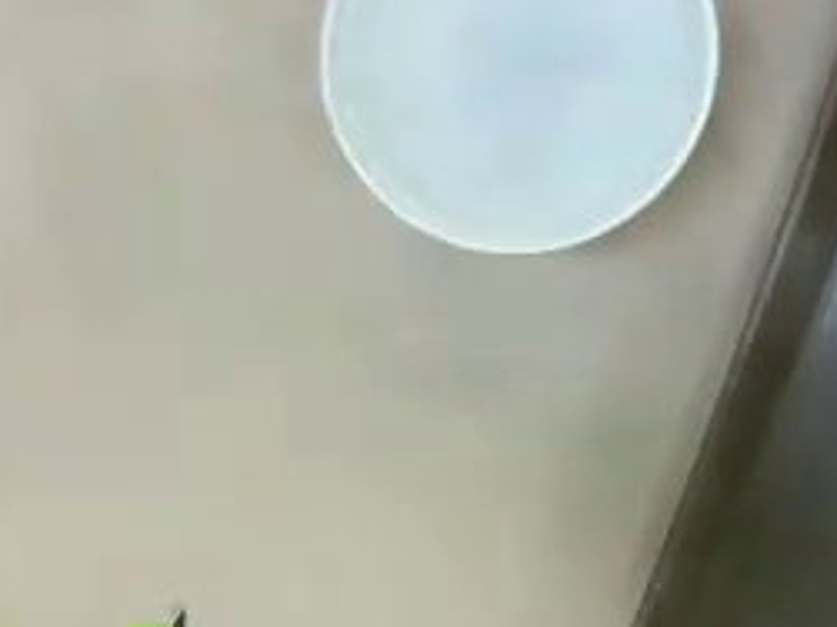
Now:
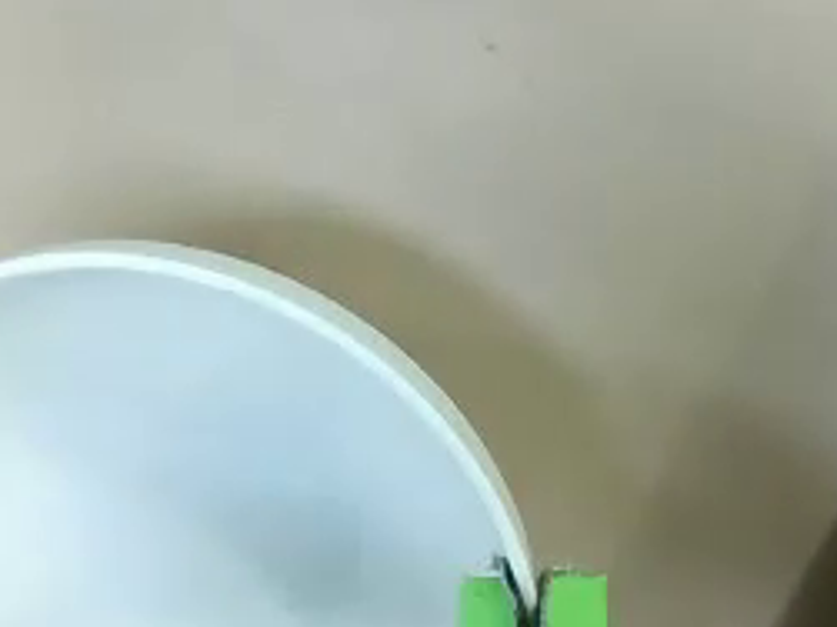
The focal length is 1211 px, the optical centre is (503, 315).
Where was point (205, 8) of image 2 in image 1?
out of view
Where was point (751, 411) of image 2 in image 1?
[745, 9]
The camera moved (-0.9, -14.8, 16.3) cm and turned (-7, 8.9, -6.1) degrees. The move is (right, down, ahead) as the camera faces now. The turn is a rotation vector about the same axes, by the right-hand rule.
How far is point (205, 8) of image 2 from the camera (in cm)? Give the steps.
Match in image 1: out of view, so can't triangulate
Depth ~ 18.6 cm
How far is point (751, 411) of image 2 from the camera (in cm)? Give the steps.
Match in image 1: (745, 9)
Lens distortion: too large to triangulate
Depth ~ 19.1 cm
